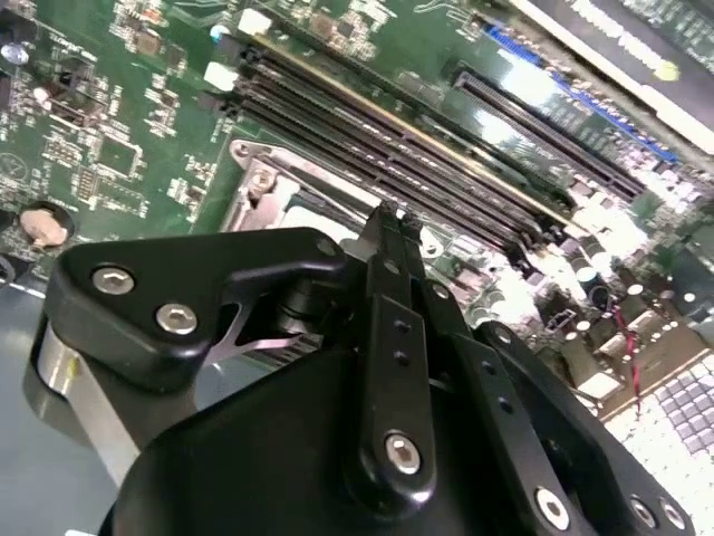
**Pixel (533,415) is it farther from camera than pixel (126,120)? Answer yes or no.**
no

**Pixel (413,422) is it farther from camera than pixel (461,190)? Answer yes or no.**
no

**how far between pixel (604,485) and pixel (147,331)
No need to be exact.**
approximately 8 cm

